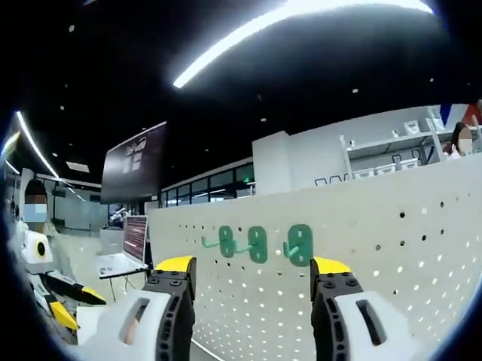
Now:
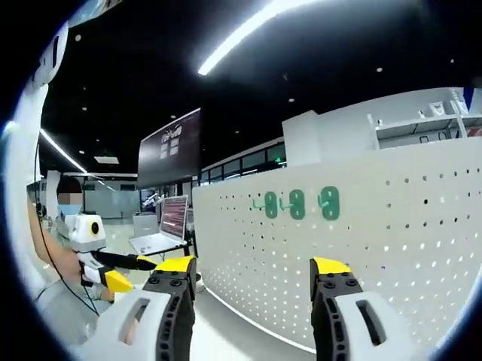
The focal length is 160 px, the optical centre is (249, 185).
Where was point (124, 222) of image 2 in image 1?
[92, 235]
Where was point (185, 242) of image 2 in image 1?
[146, 266]
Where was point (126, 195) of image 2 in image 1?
[95, 207]
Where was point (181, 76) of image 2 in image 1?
[157, 87]
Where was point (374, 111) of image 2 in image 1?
[347, 132]
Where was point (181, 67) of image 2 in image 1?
[158, 77]
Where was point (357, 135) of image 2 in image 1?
[328, 156]
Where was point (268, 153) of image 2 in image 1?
[236, 172]
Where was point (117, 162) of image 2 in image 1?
[87, 170]
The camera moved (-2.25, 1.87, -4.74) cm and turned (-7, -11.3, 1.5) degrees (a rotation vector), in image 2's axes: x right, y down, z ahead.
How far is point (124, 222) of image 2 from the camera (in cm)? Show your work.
Same point in image 1: (92, 235)
Lens distortion: too large to triangulate
Depth ≈ 418.2 cm
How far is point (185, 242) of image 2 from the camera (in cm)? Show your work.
Same point in image 1: (146, 266)
Lens distortion: too large to triangulate
Depth ≈ 72.6 cm
